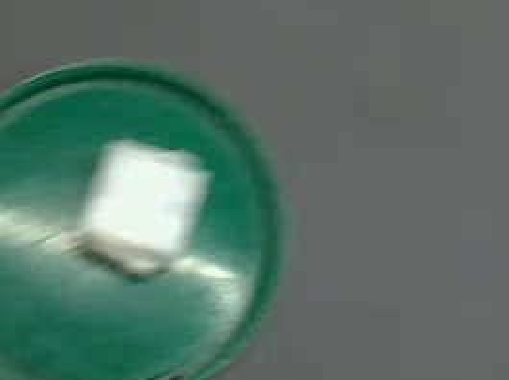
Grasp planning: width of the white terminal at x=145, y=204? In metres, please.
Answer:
around 0.027 metres
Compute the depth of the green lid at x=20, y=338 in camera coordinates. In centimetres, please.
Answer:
around 27.4 centimetres
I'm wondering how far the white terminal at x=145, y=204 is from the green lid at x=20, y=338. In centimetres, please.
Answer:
around 4.4 centimetres
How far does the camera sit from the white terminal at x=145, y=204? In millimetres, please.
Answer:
around 293 millimetres
